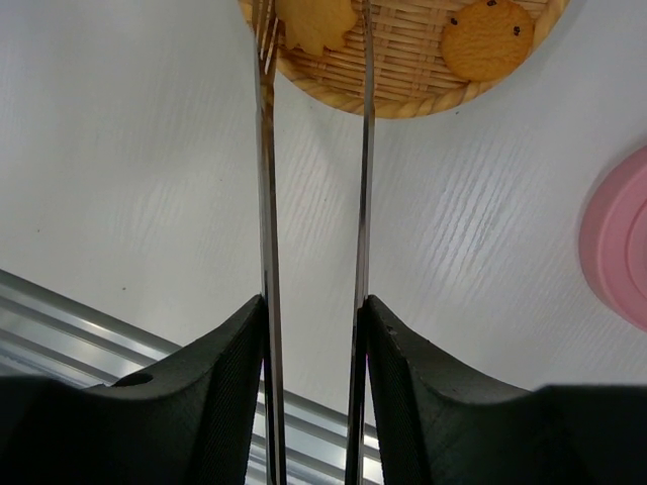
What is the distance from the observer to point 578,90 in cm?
21.8

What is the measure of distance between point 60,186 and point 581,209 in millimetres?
346

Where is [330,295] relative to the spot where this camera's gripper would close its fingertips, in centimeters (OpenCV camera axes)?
(0.8, 1.4, 12.3)

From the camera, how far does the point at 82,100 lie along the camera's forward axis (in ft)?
0.856

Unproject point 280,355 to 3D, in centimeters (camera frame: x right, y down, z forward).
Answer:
(-3.1, 8.0, 29.0)

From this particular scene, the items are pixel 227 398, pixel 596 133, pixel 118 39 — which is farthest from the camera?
pixel 118 39

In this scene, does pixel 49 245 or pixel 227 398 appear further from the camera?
pixel 49 245

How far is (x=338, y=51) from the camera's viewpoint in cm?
21.8

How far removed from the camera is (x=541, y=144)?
228 millimetres

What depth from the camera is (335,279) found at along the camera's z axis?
0.269 m

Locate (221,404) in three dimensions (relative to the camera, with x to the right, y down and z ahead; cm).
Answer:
(-1.9, 3.0, 7.4)

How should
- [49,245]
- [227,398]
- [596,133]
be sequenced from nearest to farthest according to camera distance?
[227,398], [596,133], [49,245]

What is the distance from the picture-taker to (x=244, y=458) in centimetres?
9.7

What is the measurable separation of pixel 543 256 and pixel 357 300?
0.121 meters

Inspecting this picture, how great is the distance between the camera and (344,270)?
266 mm

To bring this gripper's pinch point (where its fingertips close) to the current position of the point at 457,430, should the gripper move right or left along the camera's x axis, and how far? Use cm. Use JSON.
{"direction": "right", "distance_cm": 2.0}

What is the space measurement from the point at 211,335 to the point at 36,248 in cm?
27.3

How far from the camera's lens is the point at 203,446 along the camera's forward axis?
6.3 cm

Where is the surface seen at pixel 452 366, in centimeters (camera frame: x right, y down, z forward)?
(2.7, 2.6, 8.4)

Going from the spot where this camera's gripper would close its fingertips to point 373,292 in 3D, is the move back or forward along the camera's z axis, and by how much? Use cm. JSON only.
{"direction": "forward", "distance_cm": 11.8}

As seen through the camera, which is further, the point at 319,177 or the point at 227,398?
the point at 319,177

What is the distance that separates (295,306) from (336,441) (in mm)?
115

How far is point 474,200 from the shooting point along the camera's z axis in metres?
0.242

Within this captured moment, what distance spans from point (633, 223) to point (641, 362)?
0.333 ft

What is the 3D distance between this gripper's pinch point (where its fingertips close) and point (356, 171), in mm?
122

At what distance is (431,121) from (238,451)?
0.206 m
